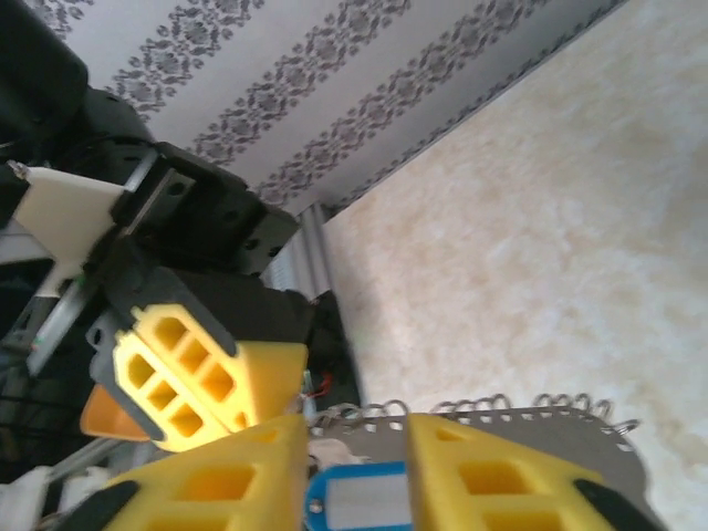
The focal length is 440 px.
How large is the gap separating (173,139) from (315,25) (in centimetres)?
27.7

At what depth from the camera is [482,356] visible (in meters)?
0.491

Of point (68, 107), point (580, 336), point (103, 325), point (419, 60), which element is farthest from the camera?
point (419, 60)

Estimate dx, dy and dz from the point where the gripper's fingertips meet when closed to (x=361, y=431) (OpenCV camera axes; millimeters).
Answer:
(2, 19, 53)

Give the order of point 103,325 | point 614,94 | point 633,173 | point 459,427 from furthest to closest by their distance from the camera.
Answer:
point 614,94
point 633,173
point 103,325
point 459,427

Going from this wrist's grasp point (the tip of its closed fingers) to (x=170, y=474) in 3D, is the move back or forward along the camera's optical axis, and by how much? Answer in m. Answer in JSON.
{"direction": "back", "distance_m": 0.027}

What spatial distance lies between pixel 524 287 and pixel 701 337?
0.168 m

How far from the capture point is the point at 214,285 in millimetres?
154

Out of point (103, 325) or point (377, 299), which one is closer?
point (103, 325)

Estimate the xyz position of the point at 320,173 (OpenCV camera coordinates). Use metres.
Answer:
(-0.061, -0.175, 0.784)

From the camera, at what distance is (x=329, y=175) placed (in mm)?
790

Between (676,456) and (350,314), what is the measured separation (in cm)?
40.6

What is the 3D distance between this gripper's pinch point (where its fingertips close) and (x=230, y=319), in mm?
69

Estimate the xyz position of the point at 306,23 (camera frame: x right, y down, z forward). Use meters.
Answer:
(-0.066, -0.342, 0.599)

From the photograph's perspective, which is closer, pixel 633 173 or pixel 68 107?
pixel 68 107

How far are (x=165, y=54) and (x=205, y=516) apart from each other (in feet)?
2.179

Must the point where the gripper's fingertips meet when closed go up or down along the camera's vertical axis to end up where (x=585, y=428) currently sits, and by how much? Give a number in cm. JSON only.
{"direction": "down", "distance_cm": 2.9}

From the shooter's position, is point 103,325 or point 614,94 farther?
point 614,94

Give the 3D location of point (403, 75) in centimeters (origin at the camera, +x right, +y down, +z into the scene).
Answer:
(7.7, -30.8, 68.6)

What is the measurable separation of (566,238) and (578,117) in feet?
0.598

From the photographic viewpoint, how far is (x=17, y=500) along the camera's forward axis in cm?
85.4

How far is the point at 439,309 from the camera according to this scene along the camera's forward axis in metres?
0.554

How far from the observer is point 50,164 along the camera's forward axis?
0.642 feet

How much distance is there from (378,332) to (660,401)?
1.057 ft

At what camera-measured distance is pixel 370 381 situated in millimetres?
567

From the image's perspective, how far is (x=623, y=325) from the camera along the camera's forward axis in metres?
0.420

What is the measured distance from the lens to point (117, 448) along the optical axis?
83.7 centimetres
